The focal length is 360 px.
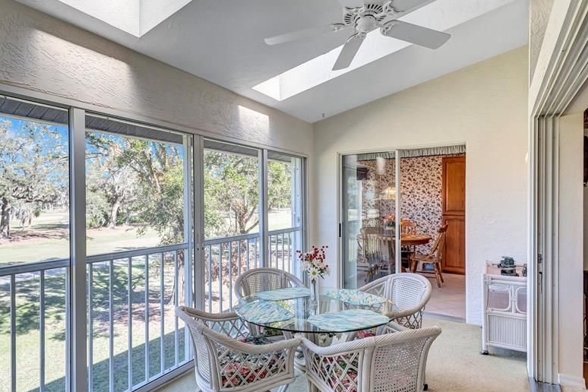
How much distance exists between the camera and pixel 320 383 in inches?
75.9

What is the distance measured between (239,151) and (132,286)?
1.76 meters

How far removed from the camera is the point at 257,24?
2465 mm

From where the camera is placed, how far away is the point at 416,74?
4082 mm

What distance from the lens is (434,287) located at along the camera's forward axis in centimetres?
608

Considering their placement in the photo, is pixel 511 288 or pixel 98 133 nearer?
pixel 98 133

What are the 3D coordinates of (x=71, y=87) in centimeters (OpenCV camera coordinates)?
(-135, -66, 211)

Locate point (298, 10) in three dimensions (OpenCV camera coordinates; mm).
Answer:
(19, -1211, 2400)

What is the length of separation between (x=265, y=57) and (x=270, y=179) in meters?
1.74

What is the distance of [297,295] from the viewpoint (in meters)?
2.74

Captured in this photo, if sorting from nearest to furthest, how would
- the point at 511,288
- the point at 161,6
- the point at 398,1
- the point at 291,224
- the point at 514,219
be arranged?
the point at 398,1, the point at 161,6, the point at 511,288, the point at 514,219, the point at 291,224

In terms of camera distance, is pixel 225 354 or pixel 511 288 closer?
pixel 225 354

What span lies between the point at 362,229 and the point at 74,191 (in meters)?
3.72

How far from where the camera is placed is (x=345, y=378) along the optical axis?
1.85m

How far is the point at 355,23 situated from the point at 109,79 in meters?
1.60

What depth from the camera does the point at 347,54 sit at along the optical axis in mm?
2462

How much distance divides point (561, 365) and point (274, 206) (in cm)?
297

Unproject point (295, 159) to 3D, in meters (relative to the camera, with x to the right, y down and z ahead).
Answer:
(0.00, -0.50, 4.93)

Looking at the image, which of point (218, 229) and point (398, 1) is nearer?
point (398, 1)

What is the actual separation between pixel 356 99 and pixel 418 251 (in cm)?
417

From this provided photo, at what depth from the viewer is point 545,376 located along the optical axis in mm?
2866

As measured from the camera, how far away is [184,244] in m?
2.99

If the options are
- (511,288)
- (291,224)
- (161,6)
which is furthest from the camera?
(291,224)
